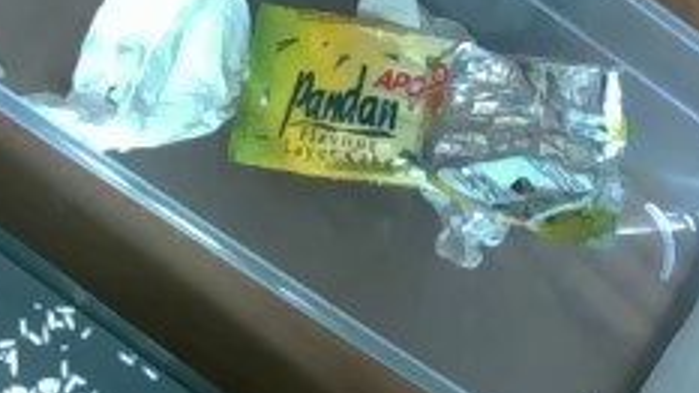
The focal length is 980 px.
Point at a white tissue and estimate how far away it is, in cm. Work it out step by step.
Location: (163, 49)
Opposite edges: (104, 2), (235, 97)
Apparent size = √((235 - 104)² + (97 - 2)²) = 162 px
Actual size ≈ 5.5 cm
Distance = focal length × actual size / apparent size = 980 × 5.5 / 162 = 33.3 cm
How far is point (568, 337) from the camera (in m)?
0.382
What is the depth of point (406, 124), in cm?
32.6
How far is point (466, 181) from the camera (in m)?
0.274
